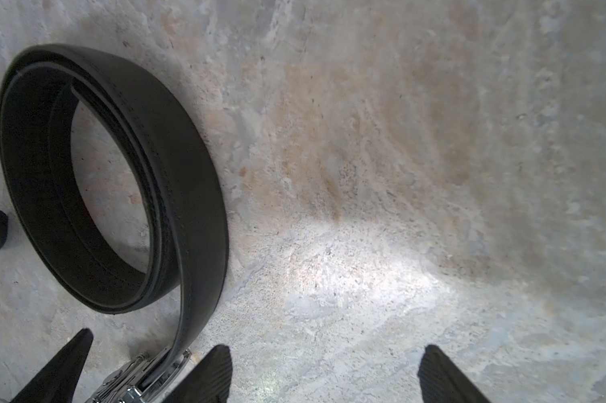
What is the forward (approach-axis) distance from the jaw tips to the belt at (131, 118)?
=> 0.066 m
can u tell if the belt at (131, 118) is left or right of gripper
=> Left
